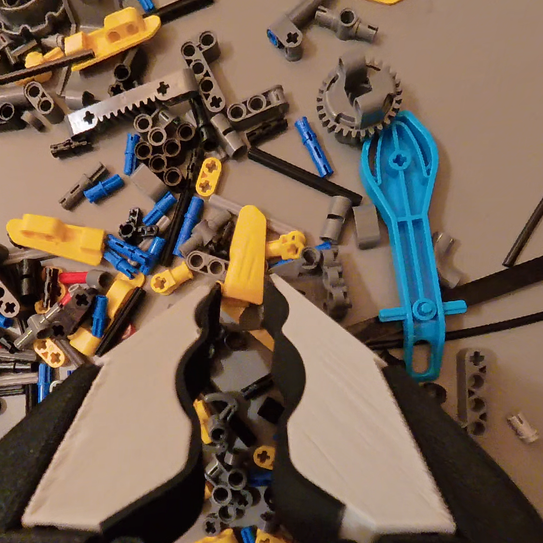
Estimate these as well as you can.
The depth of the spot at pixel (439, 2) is 179 mm.
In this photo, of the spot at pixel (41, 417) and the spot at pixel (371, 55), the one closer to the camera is the spot at pixel (41, 417).
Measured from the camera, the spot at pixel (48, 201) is 172 mm away.
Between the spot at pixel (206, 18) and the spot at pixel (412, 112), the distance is 91 mm.
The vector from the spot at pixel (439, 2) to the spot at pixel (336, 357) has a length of 152 mm.
